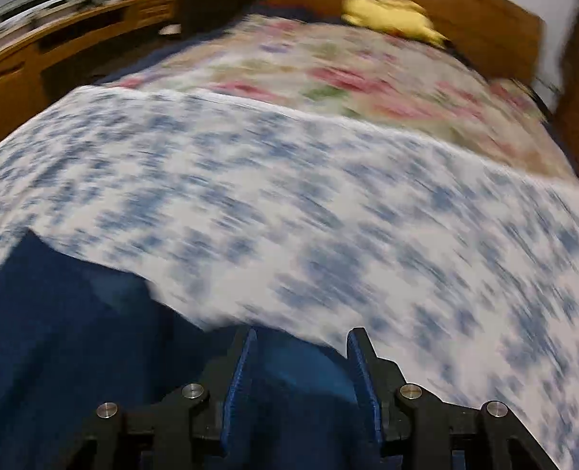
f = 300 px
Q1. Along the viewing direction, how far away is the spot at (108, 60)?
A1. Approximately 101 cm

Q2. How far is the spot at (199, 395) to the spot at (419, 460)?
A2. Approximately 6 cm

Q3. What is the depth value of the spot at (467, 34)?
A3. Approximately 99 cm

